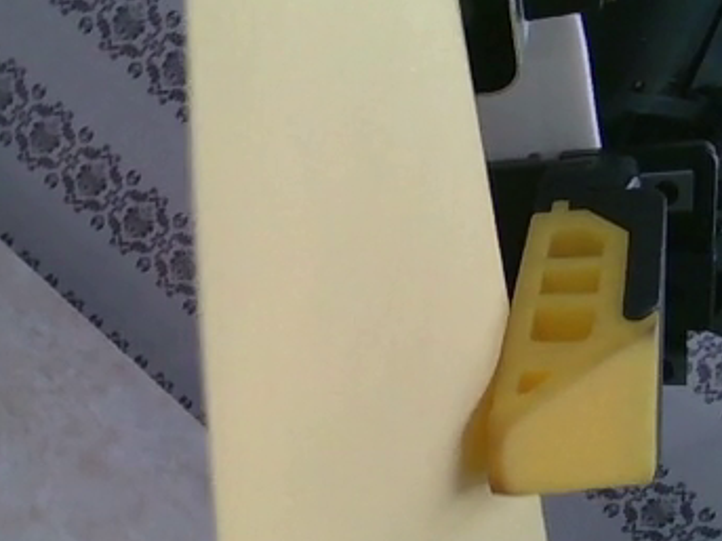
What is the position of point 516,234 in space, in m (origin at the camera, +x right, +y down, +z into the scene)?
(0.036, -0.008, 0.205)

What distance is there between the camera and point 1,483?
1.529 feet

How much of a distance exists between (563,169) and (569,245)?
0.03 metres

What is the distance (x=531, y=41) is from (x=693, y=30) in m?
0.08

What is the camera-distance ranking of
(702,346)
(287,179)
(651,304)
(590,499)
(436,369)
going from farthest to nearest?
(590,499), (702,346), (651,304), (436,369), (287,179)

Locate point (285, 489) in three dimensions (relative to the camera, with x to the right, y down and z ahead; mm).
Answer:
(-9, 27, 100)

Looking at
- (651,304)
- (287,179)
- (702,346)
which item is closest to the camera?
(287,179)

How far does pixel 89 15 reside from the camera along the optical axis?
0.74 m

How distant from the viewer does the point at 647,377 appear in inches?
5.94

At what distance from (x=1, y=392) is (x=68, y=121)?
0.32m

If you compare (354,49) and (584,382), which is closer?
(354,49)

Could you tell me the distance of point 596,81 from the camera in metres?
0.26

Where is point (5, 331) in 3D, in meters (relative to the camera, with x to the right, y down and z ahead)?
(-0.268, 0.045, 0.594)

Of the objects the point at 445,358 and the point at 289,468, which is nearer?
the point at 289,468

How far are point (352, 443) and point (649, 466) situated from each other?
0.07m

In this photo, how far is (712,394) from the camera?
0.72 m

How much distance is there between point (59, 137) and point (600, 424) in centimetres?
71.0

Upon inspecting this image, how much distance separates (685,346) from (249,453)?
0.518 feet

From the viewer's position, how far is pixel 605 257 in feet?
0.56

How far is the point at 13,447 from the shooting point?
1.638ft

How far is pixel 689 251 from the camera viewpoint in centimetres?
21.0

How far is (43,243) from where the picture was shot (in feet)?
2.56

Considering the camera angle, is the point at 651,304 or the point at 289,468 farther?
the point at 651,304
